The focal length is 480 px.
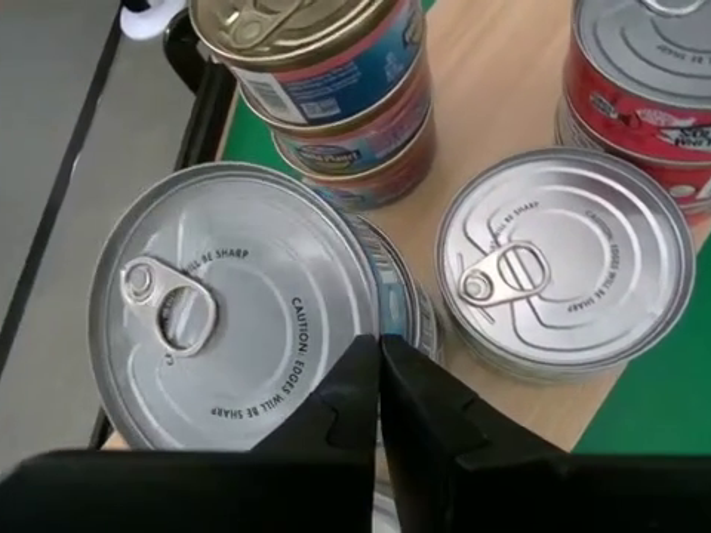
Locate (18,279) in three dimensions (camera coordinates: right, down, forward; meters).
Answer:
(-1.153, 0.043, 1.585)

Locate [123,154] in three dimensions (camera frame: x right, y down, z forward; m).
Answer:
(-0.801, -0.385, 1.622)

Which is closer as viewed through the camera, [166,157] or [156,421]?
[156,421]

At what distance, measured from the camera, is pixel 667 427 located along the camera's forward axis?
0.237 meters

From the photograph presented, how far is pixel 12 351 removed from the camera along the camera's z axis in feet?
4.916

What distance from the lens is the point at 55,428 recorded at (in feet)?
4.491

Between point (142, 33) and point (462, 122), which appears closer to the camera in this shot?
point (462, 122)

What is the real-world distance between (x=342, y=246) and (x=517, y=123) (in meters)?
0.189

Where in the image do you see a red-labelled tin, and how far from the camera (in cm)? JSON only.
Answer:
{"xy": [689, 74], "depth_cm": 15.0}

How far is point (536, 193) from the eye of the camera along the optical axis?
7.27 inches

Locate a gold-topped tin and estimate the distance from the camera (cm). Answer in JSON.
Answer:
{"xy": [314, 46], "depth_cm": 15.7}

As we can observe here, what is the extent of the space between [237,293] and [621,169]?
0.144 m

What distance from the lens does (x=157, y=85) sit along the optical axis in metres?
1.686

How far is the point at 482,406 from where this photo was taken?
0.234 feet

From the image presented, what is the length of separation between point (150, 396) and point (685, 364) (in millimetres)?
250

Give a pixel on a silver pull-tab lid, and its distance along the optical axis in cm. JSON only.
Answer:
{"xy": [233, 324], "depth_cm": 12.3}

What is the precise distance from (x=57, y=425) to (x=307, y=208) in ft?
5.258

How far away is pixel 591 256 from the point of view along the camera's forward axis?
173 millimetres

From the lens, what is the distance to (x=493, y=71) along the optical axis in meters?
0.280

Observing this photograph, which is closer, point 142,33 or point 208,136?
point 208,136
